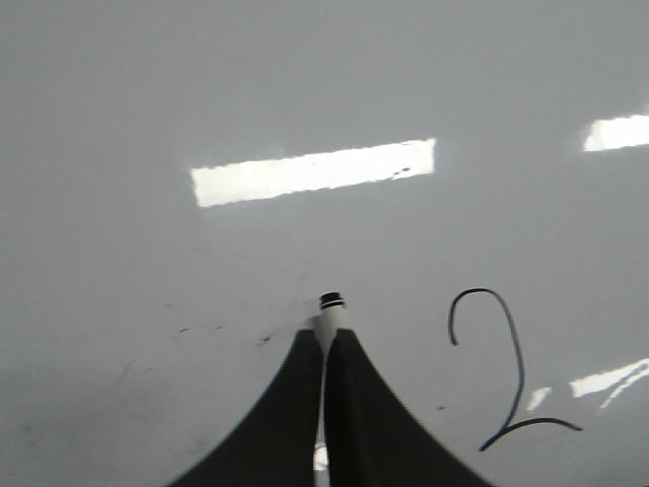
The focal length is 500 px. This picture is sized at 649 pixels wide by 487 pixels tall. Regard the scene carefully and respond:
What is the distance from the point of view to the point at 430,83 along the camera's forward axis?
415 millimetres

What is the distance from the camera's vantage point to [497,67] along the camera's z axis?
43.7cm

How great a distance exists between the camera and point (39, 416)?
26.8cm

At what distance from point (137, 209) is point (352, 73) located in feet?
0.65

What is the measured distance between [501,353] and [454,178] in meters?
0.13

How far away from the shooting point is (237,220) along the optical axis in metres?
0.33

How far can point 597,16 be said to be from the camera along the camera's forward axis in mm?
489

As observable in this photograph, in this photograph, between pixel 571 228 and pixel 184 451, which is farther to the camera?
pixel 571 228

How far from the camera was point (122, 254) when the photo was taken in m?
0.31

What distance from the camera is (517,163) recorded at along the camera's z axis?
40.4 centimetres

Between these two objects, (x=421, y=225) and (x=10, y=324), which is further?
(x=421, y=225)

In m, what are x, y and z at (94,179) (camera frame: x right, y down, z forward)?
(-0.148, -0.028, 0.323)

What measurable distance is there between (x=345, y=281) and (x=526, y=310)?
0.435 feet

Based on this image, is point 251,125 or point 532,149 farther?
point 532,149

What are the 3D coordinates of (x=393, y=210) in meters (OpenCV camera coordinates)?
(0.050, -0.009, 0.364)

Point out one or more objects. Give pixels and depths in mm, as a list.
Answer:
- marker [330, 318]: 322 mm

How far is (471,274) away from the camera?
1.171ft

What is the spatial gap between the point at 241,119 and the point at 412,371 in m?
0.21
